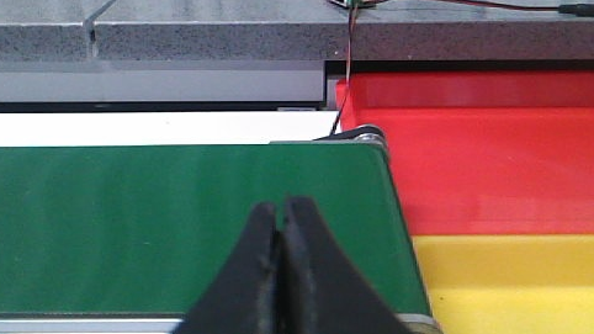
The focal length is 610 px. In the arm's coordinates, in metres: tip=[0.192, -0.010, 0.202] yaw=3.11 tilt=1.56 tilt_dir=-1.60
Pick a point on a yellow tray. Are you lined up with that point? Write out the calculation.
Yellow tray: at (539, 312)
Going straight down, the gripper lands: below the image
Error right in the image ≈ 0.143 m
Error up in the image ≈ 0.185 m
Image right, in the arm's axes = (cos(yaw), sin(yaw)) = (cos(3.11), sin(3.11)) = (-1.000, 0.032)
Image up, in the arm's axes = (-sin(yaw), cos(yaw)) = (-0.032, -1.000)
Move = error right * image right + error up * image up = 0.143 * (-1.000, 0.032) + 0.185 * (-0.032, -1.000) = (-0.149, -0.180) m
Goal = tip + move = (0.192, -0.010) + (-0.149, -0.180) = (0.043, -0.190) m
Distance to move = sqrt((-0.149)^2 + (-0.180)^2) = 0.234 m
Lined up (within 0.02 m)? 0.234 >= 0.02, so no
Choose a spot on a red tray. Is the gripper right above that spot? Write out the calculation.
Red tray: at (499, 152)
Going straight down, the gripper lands: below the image
Error right in the image ≈ 0.181 m
Error up in the image ≈ 0.369 m
Image right, in the arm's axes = (cos(yaw), sin(yaw)) = (cos(3.11), sin(3.11)) = (-1.000, 0.032)
Image up, in the arm's axes = (-sin(yaw), cos(yaw)) = (-0.032, -1.000)
Move = error right * image right + error up * image up = 0.181 * (-1.000, 0.032) + 0.369 * (-0.032, -1.000) = (-0.193, -0.363) m
Goal = tip + move = (0.192, -0.010) + (-0.193, -0.363) = (-0.001, -0.373) m
Distance to move = sqrt((-0.193)^2 + (-0.363)^2) = 0.411 m
Lined up (within 0.02 m)? 0.411 >= 0.02, so no
